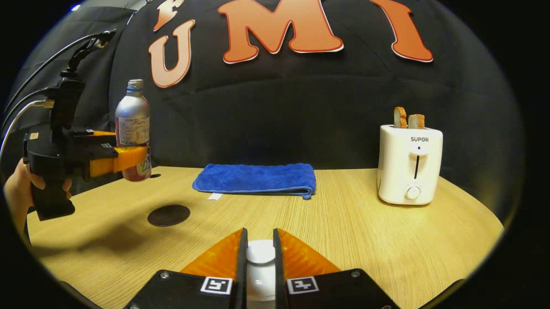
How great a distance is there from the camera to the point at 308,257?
0.321ft

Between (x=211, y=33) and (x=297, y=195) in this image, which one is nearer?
(x=297, y=195)

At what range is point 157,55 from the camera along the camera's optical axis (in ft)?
1.738

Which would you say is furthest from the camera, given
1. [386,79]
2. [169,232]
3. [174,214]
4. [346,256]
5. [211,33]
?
[211,33]

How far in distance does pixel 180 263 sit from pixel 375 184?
448 mm

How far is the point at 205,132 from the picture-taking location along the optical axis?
23.33 inches

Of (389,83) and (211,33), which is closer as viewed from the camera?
(389,83)

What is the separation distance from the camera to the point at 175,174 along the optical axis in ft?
1.956

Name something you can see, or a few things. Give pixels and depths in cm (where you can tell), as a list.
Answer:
- table (345, 229): 24.2 cm
- toaster (410, 164)
- blue towel (257, 179): 45.5 cm
- teacup lid (260, 254)

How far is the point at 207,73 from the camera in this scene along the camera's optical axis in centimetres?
50.7

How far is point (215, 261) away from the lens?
0.293 feet

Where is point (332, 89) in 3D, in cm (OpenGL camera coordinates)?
(16.0, 20.2, -43.8)

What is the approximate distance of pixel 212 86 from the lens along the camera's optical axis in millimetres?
523

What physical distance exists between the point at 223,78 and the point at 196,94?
126 millimetres

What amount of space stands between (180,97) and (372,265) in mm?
749

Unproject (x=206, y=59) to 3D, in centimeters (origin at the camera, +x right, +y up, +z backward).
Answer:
(-22.6, 37.2, -49.1)

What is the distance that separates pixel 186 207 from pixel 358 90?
1.803ft

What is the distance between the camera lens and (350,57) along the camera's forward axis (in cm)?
38.5
